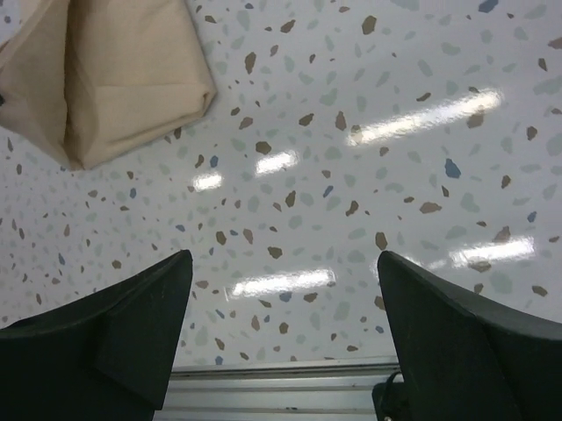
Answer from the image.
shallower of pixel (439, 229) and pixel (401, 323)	Pixel (401, 323).
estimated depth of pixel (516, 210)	13 inches.
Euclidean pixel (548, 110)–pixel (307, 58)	9 inches.
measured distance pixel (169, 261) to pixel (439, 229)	12 inches.
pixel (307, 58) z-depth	15 inches.
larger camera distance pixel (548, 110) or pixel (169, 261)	Pixel (548, 110).
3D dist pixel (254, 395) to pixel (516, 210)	15 inches.
